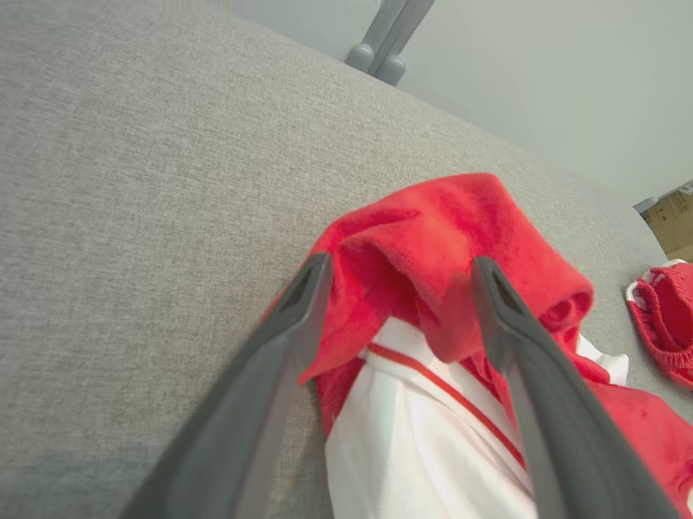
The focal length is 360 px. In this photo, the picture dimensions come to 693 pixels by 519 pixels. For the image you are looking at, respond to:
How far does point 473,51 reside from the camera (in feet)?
1.774

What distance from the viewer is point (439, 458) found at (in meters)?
0.128

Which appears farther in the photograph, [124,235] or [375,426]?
[124,235]

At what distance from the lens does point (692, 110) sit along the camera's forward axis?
0.618 m

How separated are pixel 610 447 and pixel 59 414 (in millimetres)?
146

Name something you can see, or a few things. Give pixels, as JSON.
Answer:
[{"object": "red cloth", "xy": [434, 238]}]

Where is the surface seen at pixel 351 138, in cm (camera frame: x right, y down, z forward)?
(0.4, -7.9, 22.8)

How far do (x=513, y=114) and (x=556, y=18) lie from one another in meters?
0.188

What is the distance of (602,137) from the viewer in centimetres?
69.2

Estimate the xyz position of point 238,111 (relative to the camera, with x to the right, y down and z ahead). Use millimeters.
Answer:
(-59, -82, 197)

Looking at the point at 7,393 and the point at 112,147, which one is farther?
the point at 112,147

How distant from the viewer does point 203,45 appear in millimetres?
211

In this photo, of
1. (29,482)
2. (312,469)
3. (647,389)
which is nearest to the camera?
(29,482)

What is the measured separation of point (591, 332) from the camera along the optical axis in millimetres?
254

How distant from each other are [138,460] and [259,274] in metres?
0.077

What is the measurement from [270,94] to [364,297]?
0.156 metres

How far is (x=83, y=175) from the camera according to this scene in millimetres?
147

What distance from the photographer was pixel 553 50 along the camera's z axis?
0.528 metres
